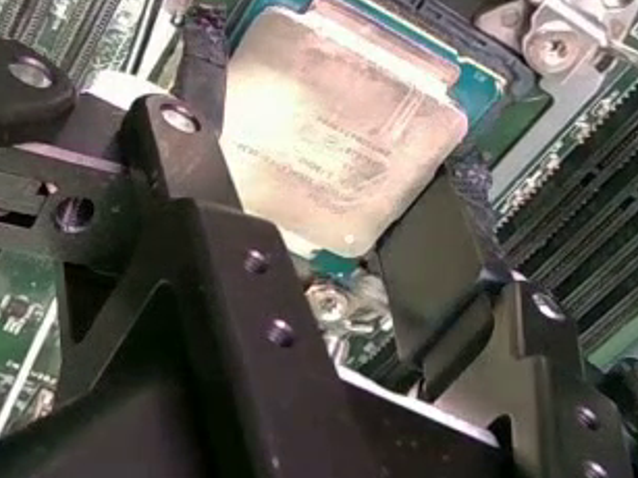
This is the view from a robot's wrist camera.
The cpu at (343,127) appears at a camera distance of 14.4 cm.
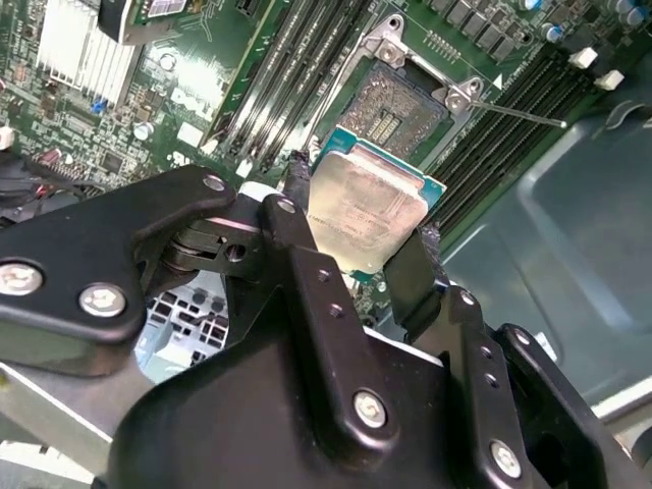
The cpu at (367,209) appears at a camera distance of 14.3 cm.
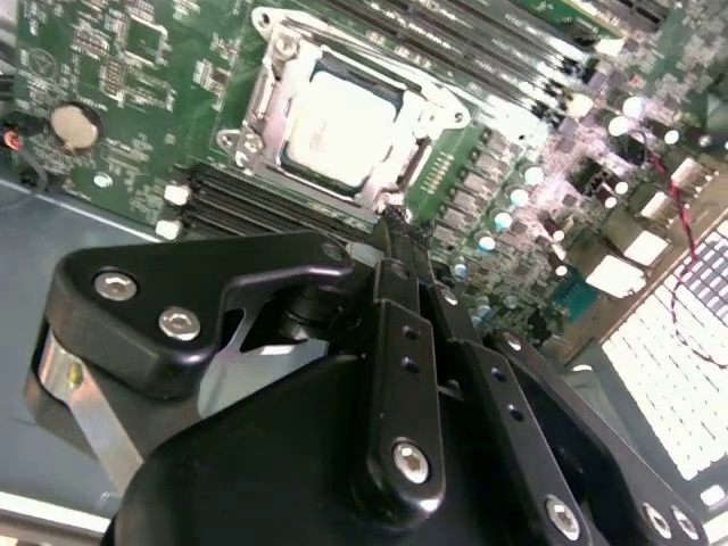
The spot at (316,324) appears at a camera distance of 11.0 cm.
